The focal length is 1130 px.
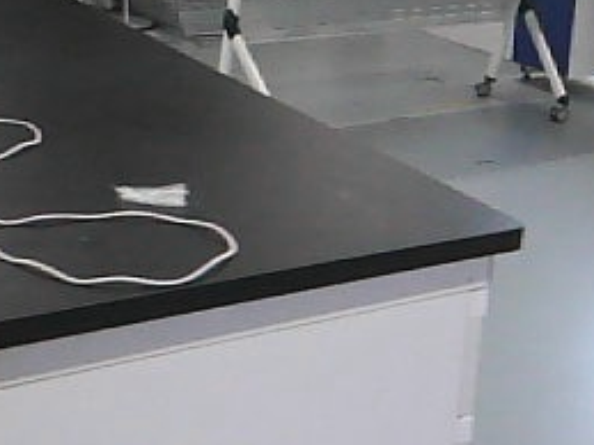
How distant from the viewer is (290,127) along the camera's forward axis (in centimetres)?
139.5

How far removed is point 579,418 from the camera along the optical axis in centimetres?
226.5

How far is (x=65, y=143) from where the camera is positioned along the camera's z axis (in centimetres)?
131.6

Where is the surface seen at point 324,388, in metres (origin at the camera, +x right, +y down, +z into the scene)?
(0.026, 0.153, 1.058)

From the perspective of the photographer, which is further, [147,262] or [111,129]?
[111,129]

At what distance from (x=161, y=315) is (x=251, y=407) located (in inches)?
5.43

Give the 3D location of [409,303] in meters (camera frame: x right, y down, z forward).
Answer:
(0.106, 0.075, 1.075)

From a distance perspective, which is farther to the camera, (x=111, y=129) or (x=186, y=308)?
(x=111, y=129)

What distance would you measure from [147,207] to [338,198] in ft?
0.617

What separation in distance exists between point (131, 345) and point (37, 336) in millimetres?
79

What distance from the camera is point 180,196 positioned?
1.151m

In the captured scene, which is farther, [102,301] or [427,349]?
[427,349]

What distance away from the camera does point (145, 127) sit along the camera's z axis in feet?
4.538

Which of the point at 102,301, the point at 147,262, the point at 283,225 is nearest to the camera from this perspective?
the point at 102,301

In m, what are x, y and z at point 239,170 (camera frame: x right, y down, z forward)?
(-0.060, -0.057, 1.235)

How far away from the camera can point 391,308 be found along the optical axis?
1065 millimetres

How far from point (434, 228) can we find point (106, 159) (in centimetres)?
38.6

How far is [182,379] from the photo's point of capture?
97.6 centimetres

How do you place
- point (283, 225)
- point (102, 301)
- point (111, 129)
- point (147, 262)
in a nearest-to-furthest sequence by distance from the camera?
point (102, 301) → point (147, 262) → point (283, 225) → point (111, 129)

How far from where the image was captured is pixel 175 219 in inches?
42.72

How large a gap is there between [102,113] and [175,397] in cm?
55.4

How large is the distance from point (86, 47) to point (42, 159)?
0.577 metres

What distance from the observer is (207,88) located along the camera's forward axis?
1.573m
